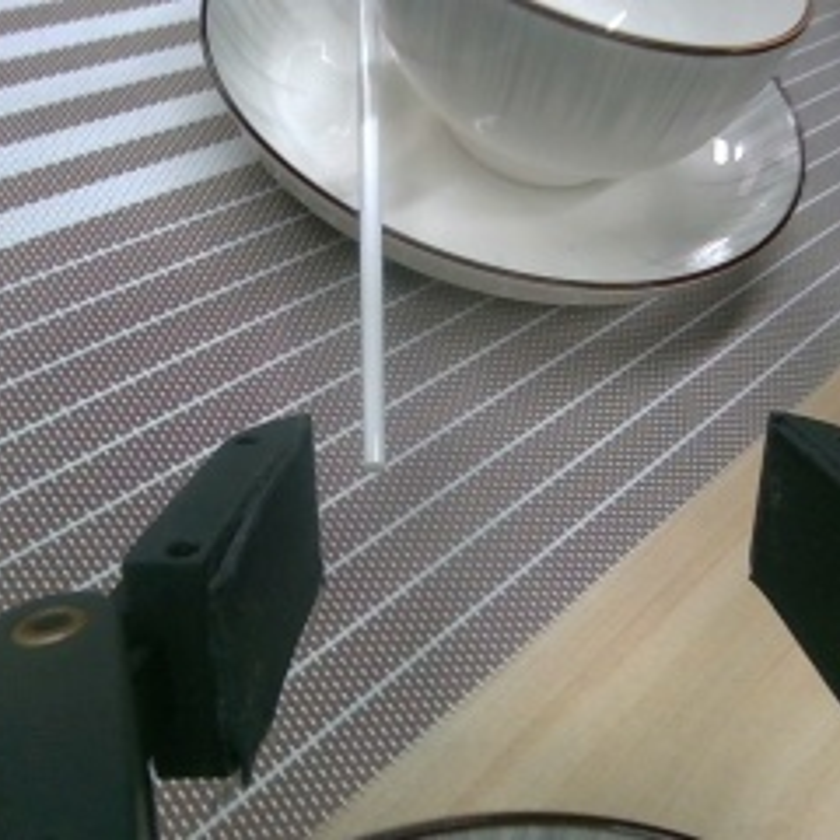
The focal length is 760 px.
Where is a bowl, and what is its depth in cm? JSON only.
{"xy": [582, 89], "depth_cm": 17.0}
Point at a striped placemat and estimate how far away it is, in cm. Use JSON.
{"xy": [40, 292], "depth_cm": 18.1}
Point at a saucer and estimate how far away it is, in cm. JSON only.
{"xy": [621, 239], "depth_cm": 22.6}
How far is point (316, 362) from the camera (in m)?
0.188
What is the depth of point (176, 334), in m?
0.184
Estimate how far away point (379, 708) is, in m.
0.149
